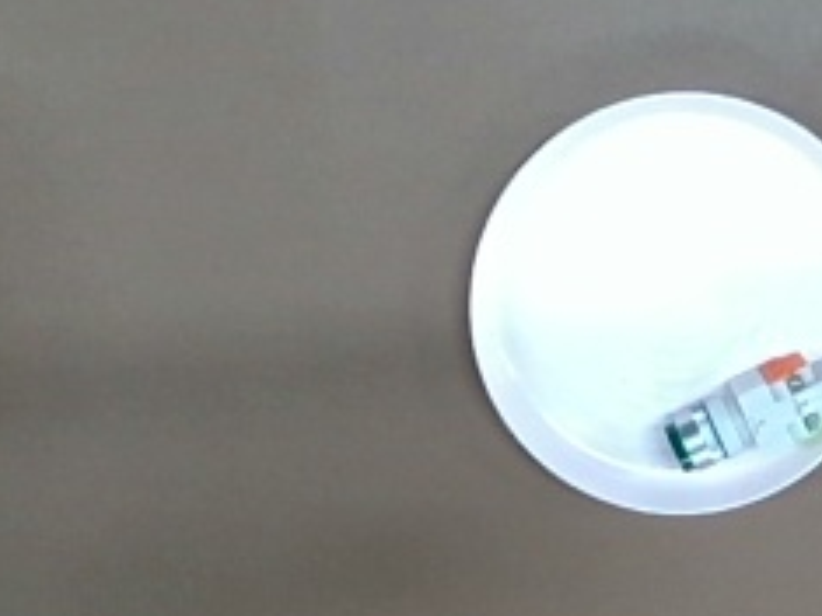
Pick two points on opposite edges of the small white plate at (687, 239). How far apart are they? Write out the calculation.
Actual size ≈ 18.6 cm
Edge pixels: (682, 92), (682, 512)
Size in pixels = 512 − 92 = 420 px
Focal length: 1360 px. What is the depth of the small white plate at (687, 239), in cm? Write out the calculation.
Depth = focal length × actual size / size in pixels = 1360 × 18.6 / 420 = 60.2 cm
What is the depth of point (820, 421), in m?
0.595
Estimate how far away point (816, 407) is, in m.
0.594
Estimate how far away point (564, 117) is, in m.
0.597
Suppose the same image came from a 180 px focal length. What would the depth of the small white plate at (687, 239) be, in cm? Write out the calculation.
Depth = focal length × actual size / size in pixels = 180 × 18.6 / 420 = 8.0 cm
